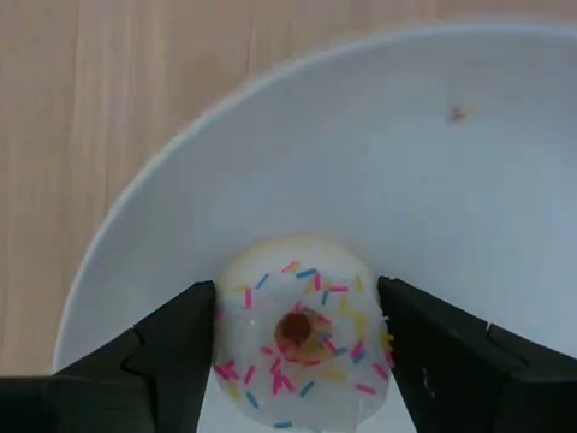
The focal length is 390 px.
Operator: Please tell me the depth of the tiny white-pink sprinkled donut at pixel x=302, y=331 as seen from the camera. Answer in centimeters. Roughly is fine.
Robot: Around 9 centimeters.
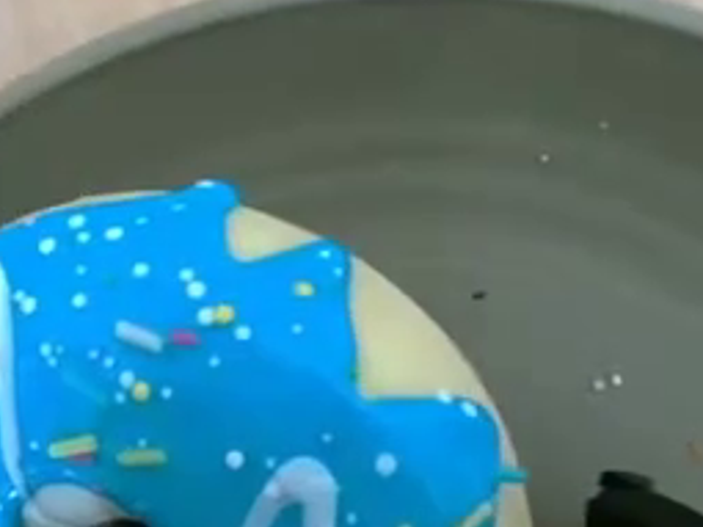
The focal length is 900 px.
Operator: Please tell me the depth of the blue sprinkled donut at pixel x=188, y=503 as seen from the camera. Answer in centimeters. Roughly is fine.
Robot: Around 8 centimeters.
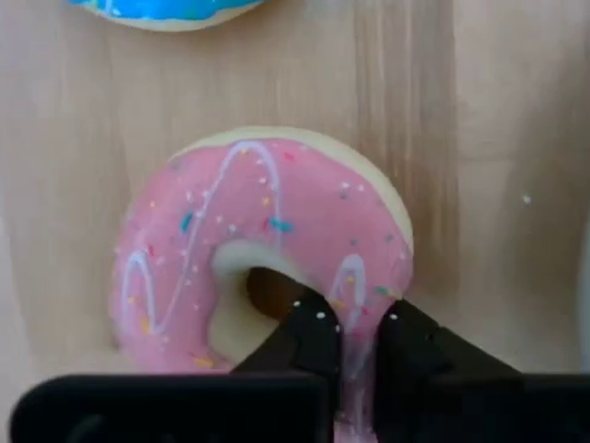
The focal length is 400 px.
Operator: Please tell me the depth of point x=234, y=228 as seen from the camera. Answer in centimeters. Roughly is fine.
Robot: Around 9 centimeters.
